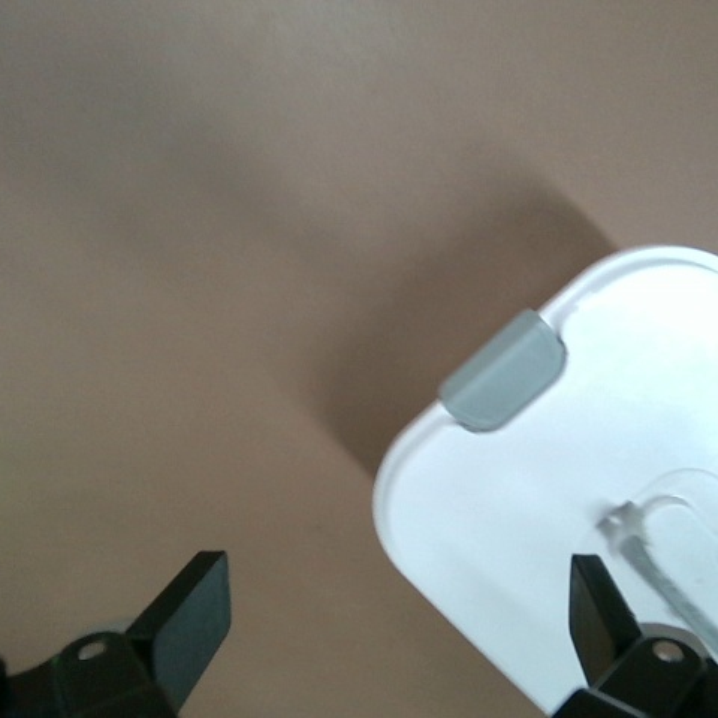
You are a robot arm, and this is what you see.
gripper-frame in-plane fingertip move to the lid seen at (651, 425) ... right 11.7 cm, up 2.2 cm
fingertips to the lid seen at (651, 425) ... 17.3 cm
